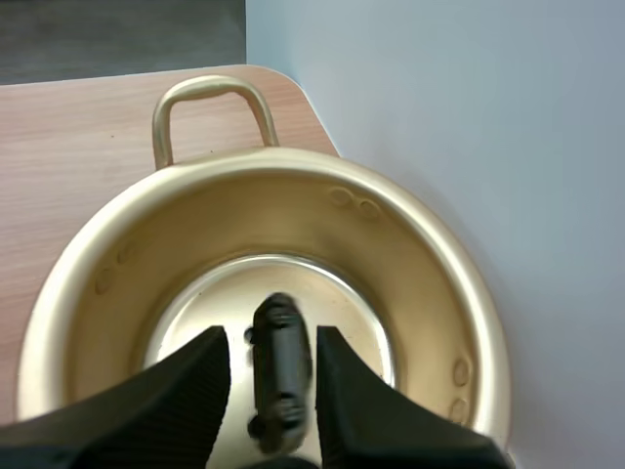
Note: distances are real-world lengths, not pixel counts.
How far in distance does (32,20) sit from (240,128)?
71.64 inches

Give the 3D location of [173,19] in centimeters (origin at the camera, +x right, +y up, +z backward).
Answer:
(-63.9, 99.1, -169.2)

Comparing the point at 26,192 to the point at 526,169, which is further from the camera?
the point at 26,192

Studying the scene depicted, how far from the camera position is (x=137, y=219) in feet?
0.488

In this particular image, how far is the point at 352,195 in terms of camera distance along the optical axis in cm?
17.6

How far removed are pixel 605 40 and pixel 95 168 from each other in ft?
0.872

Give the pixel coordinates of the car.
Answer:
(280, 372)

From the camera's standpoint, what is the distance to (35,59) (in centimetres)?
140.4

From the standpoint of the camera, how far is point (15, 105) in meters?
0.264

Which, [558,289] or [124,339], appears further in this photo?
[124,339]

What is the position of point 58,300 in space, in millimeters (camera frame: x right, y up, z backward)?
(-85, -21, -125)

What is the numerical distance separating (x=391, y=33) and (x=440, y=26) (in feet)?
0.125

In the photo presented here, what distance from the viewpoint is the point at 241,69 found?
12.85 inches

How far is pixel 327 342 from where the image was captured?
0.101 metres

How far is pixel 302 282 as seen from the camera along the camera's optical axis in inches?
8.52

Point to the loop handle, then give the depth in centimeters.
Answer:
(205, 92), 17.5 centimeters

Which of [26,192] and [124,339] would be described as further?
[26,192]

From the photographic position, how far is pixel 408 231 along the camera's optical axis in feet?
0.546

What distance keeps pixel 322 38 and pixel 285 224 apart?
142 millimetres
